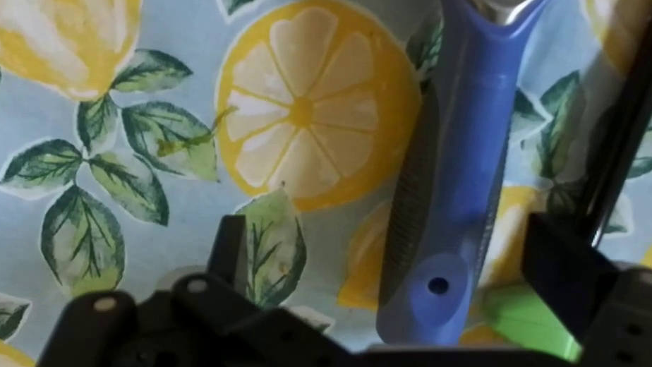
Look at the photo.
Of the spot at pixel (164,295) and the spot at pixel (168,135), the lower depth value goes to the spot at pixel (164,295).
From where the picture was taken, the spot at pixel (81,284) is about 21cm away.
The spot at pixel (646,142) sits 20cm from the camera.
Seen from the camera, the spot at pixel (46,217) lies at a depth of 20cm.
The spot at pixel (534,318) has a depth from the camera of 20cm.
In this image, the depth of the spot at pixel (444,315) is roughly 18cm.
